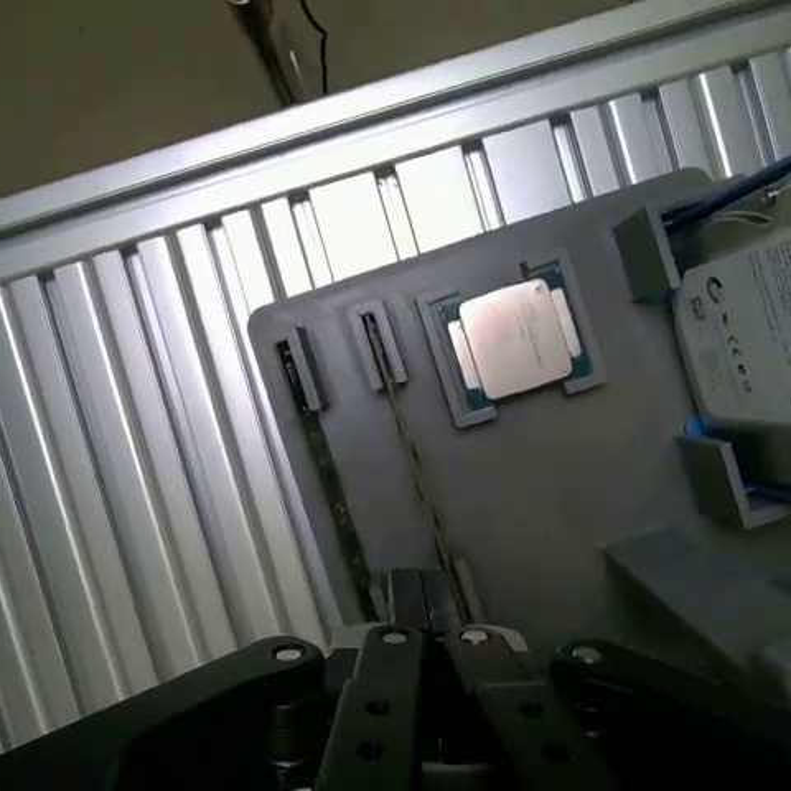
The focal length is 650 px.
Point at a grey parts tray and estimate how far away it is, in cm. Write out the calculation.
Pixel: (542, 477)
Edge pixels: (311, 519), (690, 403)
Size in the image = √((690 - 311)² + (519 - 403)²) = 396 px
Actual size ≈ 17.0 cm
Depth = focal length · actual size / size in the image = 650 · 17.0 / 396 = 27.9 cm
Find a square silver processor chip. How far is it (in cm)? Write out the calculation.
Pixel: (513, 328)
Edge pixels: (501, 290), (532, 388)
Size in the image = √((532 - 501)² + (388 - 290)²) = 103 px
Actual size ≈ 4.1 cm
Depth = focal length · actual size / size in the image = 650 · 4.1 / 103 = 25.9 cm
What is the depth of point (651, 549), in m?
0.257
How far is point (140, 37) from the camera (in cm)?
111.6
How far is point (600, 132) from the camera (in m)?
0.281
